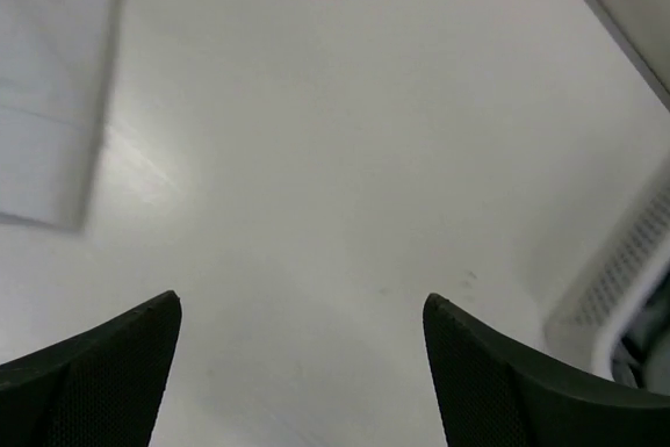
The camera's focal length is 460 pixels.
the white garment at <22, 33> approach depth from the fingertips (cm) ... 24.5
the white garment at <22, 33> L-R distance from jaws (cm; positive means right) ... -21.0
